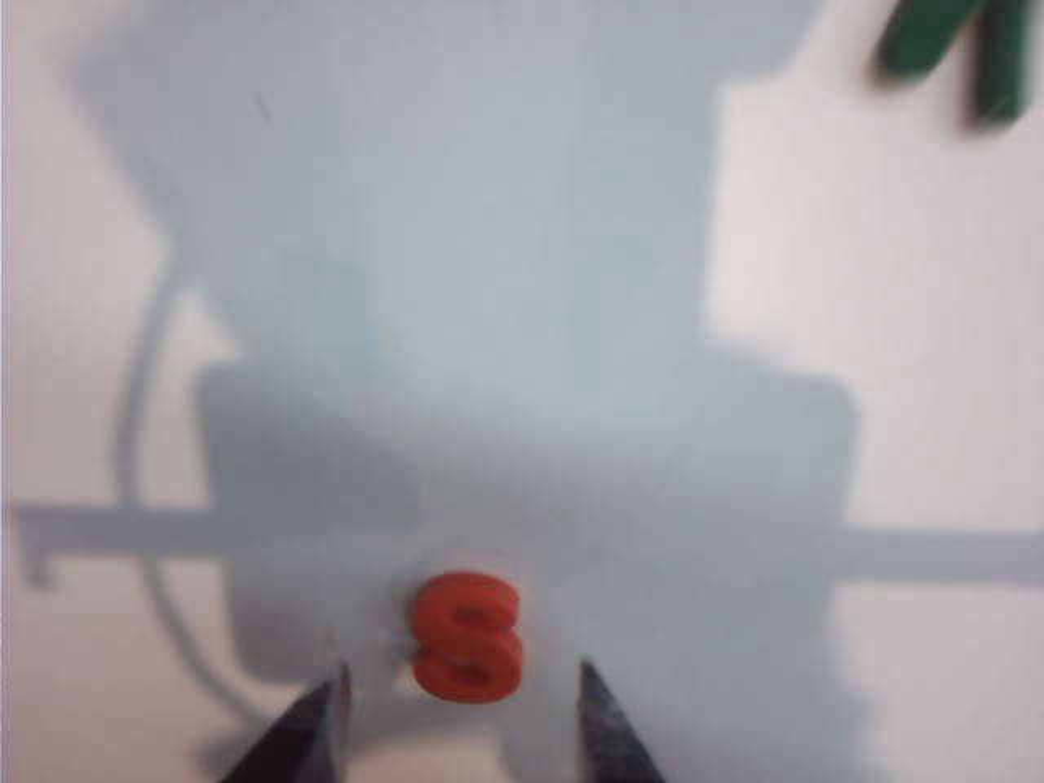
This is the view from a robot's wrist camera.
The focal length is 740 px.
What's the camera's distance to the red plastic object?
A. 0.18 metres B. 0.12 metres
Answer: B
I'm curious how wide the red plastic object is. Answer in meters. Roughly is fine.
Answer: 0.02 metres
